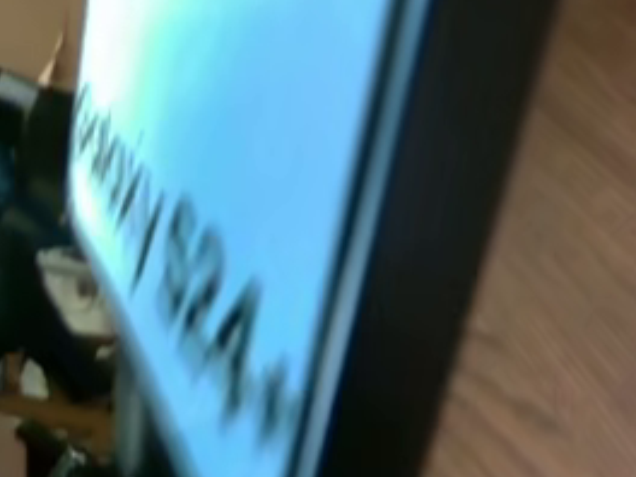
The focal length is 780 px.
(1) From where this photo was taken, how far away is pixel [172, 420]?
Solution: That's 0.070 metres.
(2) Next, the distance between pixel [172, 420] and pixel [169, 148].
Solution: 0.025 metres
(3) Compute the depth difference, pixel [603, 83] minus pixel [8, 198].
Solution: Something like -2.886 metres.
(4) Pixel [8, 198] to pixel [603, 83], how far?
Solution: 3.236 metres or so.
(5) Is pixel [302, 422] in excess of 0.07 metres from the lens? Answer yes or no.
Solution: no
